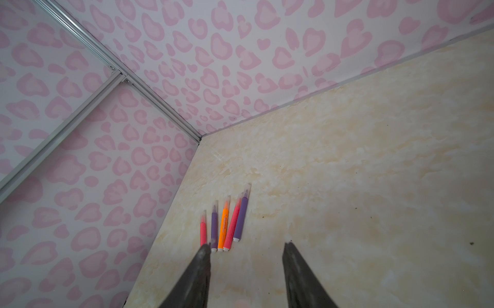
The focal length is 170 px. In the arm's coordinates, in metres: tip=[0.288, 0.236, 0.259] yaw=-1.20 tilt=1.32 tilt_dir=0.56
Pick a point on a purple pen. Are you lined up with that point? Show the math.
Purple pen: pixel (237, 235)
Spot straight below the gripper: (353, 303)
Gap right in the image ≈ -0.194 m
Gap up in the image ≈ 0.130 m
Image right, in the arm's axes = (cos(yaw), sin(yaw)) = (cos(-1.20), sin(-1.20)) = (0.362, -0.932)
Image up, in the arm's axes = (-sin(yaw), cos(yaw)) = (0.932, 0.362)
Move = gap right * image right + gap up * image up = -0.194 * (0.362, -0.932) + 0.130 * (0.932, 0.362) = (0.051, 0.228) m
Goal = tip + move = (0.288, 0.236) + (0.051, 0.228) = (0.339, 0.464) m
Distance to move = sqrt(0.051^2 + 0.228^2) = 0.234 m
Lined up (within 0.02 m)? 0.234 >= 0.02, so no
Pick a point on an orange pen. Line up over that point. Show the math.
Orange pen: pixel (227, 199)
Spot straight below the gripper: (353, 303)
Gap right in the image ≈ -0.239 m
Gap up in the image ≈ 0.240 m
Image right, in the arm's axes = (cos(yaw), sin(yaw)) = (cos(-1.20), sin(-1.20)) = (0.362, -0.932)
Image up, in the arm's axes = (-sin(yaw), cos(yaw)) = (0.932, 0.362)
Move = gap right * image right + gap up * image up = -0.239 * (0.362, -0.932) + 0.240 * (0.932, 0.362) = (0.137, 0.310) m
Goal = tip + move = (0.288, 0.236) + (0.137, 0.310) = (0.425, 0.546) m
Distance to move = sqrt(0.137^2 + 0.310^2) = 0.339 m
Already lined up (within 0.02 m)? 0.339 >= 0.02, so no
